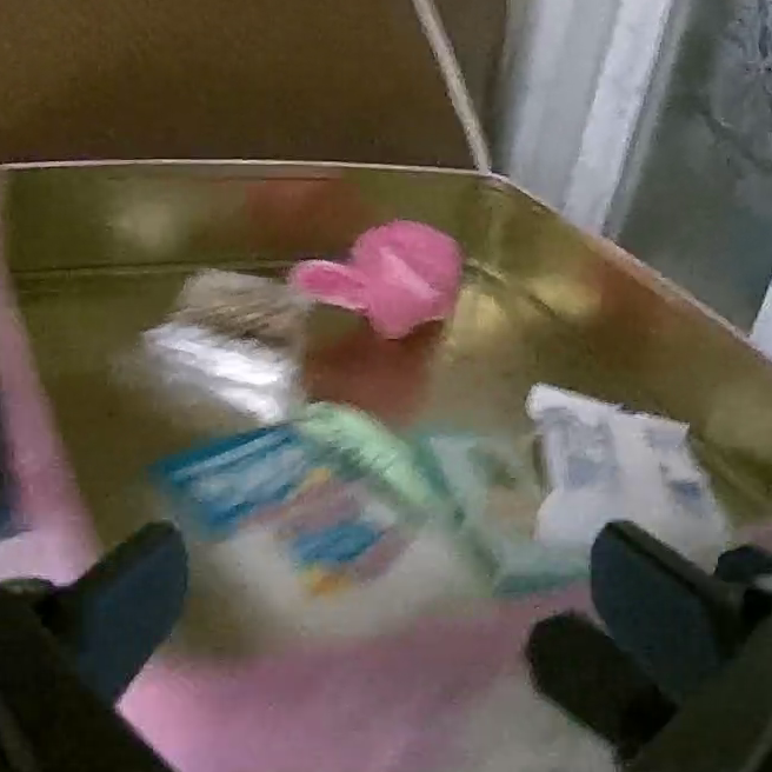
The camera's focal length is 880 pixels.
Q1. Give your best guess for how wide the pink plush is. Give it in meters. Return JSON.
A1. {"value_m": 0.071}

